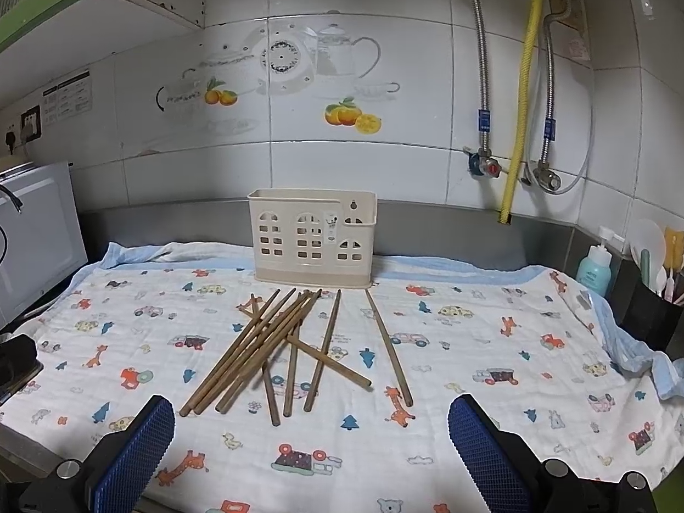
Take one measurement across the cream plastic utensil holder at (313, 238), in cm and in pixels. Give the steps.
Real size ≈ 18.8 cm
Edges: (253, 235), (372, 240)
Size in pixels = √((372 − 253)² + (240 − 235)²) = 119 px
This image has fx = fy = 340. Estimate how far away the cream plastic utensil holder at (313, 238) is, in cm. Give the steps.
Depth = focal length × real size ÷ size in pixels = 340 × 18.8 ÷ 119 = 53.7 cm
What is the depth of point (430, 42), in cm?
43.9
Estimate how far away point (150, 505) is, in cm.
22.4
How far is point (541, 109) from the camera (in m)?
0.45
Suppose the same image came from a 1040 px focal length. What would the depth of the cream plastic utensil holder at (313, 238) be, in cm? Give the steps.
Depth = focal length × real size ÷ size in pixels = 1040 × 18.8 ÷ 119 = 164.3 cm
